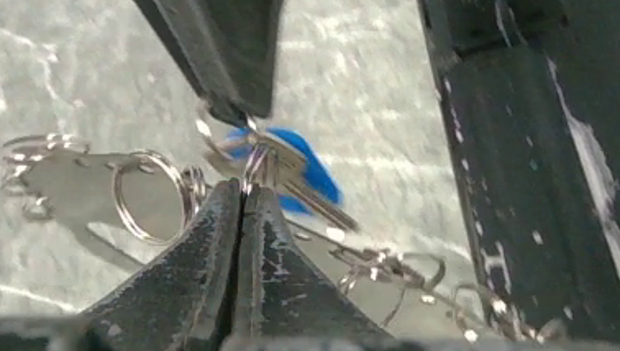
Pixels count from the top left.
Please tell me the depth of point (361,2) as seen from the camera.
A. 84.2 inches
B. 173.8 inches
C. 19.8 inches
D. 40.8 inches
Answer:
C
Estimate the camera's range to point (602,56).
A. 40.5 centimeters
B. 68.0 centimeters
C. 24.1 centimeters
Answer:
A
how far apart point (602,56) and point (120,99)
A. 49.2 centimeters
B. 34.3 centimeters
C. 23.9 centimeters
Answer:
B
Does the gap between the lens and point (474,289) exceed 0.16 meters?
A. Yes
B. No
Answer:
A
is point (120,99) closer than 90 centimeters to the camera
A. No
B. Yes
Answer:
B
